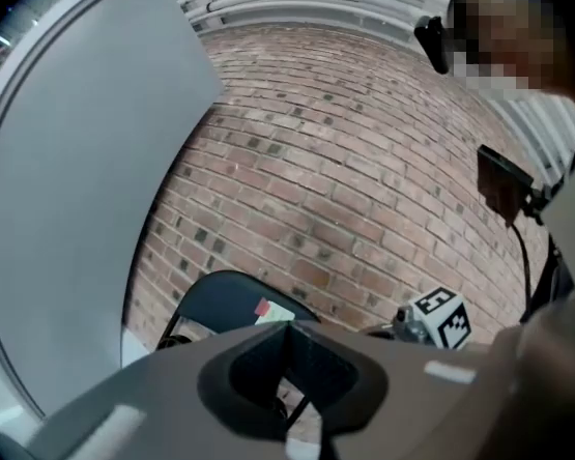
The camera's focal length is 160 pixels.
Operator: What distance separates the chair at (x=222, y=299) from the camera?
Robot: The camera's distance to the chair at (x=222, y=299) comes out to 0.369 m.
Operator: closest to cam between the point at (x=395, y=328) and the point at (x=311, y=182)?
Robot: In the depth comparison of the point at (x=395, y=328) and the point at (x=311, y=182), the closer one is the point at (x=395, y=328).
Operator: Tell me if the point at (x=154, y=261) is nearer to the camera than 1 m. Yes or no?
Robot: yes
